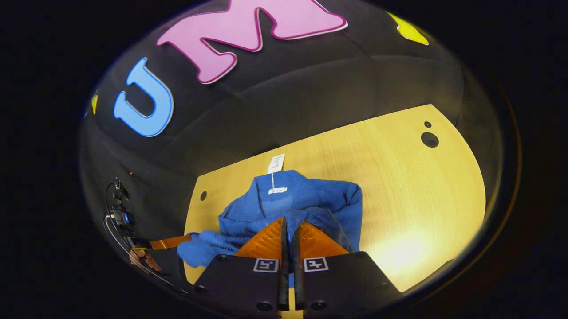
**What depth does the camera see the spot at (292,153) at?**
43.5 centimeters

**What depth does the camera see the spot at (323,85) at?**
27.2 centimeters

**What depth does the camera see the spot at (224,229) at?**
35.9 centimeters

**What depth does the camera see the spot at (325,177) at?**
33.0 centimeters

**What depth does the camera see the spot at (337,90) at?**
28.0 centimeters

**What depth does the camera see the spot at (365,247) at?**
19.0 centimeters

